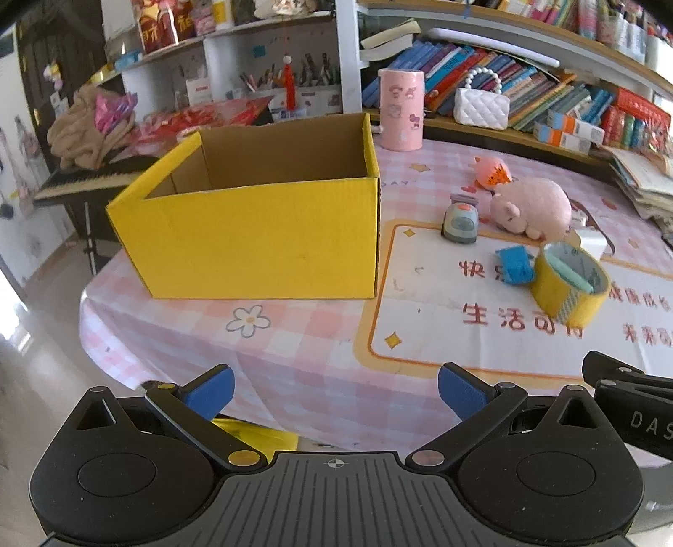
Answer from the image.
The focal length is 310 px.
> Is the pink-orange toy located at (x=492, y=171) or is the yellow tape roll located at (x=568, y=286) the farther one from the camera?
the pink-orange toy
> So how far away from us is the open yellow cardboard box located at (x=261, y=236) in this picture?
around 24.9 cm
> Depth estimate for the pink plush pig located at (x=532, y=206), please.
around 31.1 cm
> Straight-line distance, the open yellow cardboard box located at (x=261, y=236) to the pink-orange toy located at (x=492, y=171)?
around 36.3 cm
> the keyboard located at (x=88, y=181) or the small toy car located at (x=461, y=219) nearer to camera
the small toy car
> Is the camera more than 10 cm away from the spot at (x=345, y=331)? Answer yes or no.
yes
